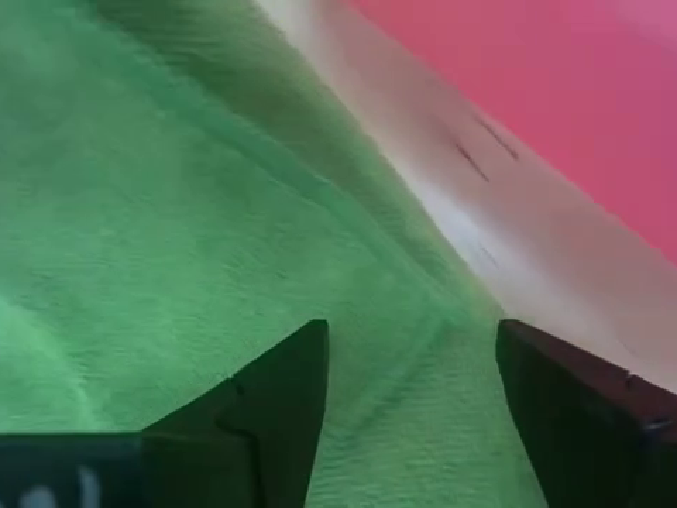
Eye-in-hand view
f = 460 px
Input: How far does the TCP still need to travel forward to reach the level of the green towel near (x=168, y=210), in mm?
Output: 34 millimetres
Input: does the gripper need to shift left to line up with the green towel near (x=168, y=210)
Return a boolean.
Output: true
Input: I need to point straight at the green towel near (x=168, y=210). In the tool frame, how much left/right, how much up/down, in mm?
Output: 70 millimetres left, 21 millimetres up
